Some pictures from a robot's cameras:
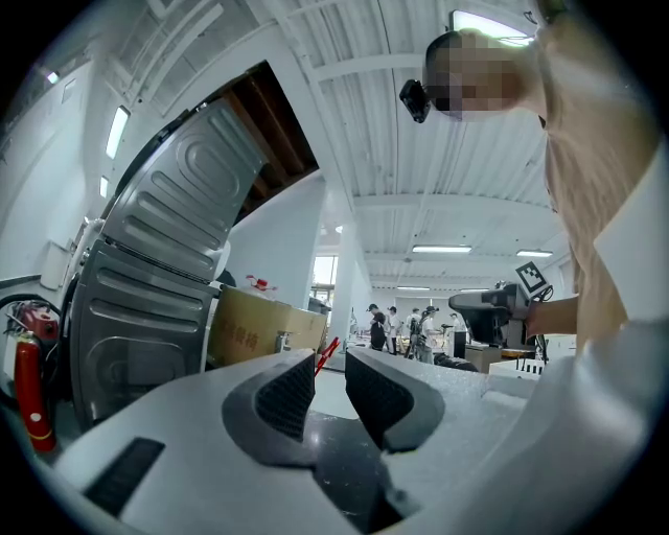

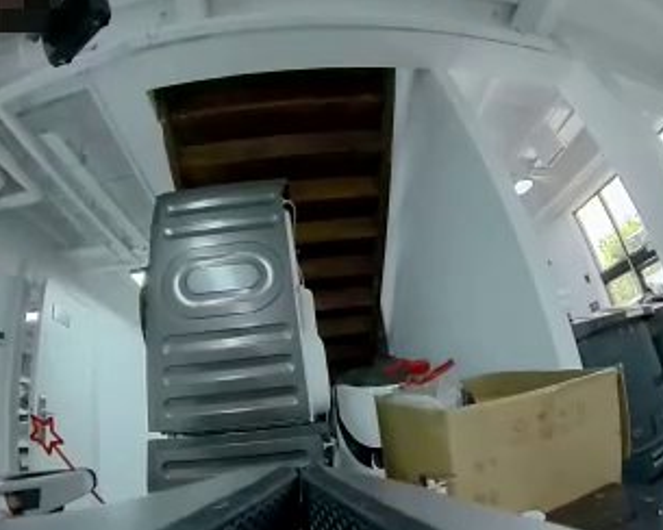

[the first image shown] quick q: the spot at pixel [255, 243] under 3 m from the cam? Yes
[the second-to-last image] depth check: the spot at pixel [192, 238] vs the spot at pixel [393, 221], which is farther spot at pixel [393, 221]
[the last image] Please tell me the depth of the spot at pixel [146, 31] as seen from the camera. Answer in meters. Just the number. 1.16
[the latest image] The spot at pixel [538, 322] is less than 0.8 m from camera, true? No
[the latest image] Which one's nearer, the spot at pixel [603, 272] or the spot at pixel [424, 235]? spot at pixel [424, 235]
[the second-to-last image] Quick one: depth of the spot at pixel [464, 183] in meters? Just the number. 1.65
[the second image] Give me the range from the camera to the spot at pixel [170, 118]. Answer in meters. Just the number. 1.61
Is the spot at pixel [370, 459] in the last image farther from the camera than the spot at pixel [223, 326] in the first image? Yes
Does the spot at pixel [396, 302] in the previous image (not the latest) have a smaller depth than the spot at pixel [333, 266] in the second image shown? No
